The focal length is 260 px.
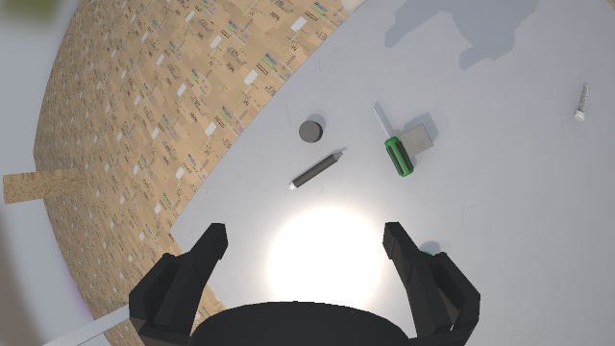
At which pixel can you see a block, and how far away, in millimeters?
(416, 140), 371 millimeters

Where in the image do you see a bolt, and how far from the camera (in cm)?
(582, 105), 26.8 cm

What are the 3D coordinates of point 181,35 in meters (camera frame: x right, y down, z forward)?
(-0.855, -0.933, 1.461)

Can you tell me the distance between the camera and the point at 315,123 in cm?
43.7

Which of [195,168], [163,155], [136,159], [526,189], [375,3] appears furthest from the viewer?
[136,159]

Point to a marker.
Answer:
[315,170]

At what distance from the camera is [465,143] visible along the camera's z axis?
0.374m

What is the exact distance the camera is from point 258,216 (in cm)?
51.4

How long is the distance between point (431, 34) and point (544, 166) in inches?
12.00

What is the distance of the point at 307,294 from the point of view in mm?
492

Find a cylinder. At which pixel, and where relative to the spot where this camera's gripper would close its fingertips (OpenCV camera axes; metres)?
[310, 132], offset (0.008, -0.112, 0.267)

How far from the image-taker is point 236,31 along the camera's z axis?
1.309 m

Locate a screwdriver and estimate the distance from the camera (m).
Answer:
[395,150], 0.392 m

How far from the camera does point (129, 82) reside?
168.8 centimetres

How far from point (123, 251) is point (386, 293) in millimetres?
2384

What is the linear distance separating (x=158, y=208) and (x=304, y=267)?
5.113ft

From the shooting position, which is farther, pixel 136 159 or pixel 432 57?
pixel 136 159

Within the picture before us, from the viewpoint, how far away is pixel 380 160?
426mm

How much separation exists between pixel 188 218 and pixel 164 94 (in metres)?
1.331

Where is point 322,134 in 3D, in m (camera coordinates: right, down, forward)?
(0.026, -0.068, 0.453)

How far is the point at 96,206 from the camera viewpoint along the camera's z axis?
2.030 metres

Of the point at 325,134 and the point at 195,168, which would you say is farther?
the point at 195,168
